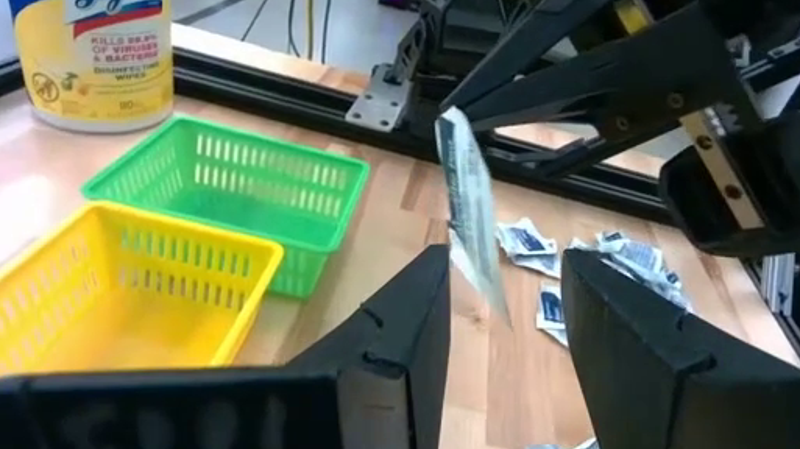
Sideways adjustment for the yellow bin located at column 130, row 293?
left 21.2 cm

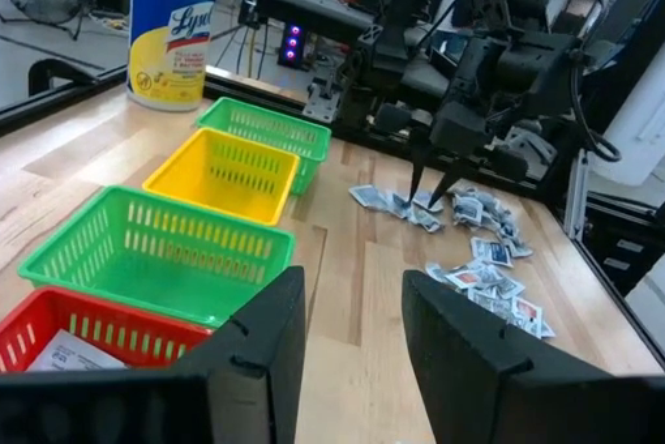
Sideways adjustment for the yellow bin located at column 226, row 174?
left 11.9 cm

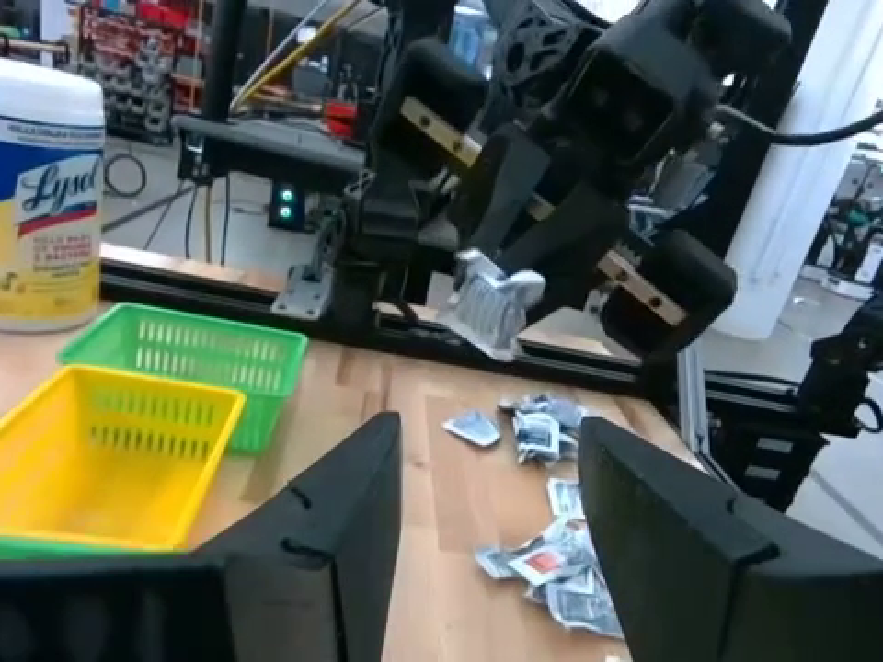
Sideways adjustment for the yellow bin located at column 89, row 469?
left 23.4 cm

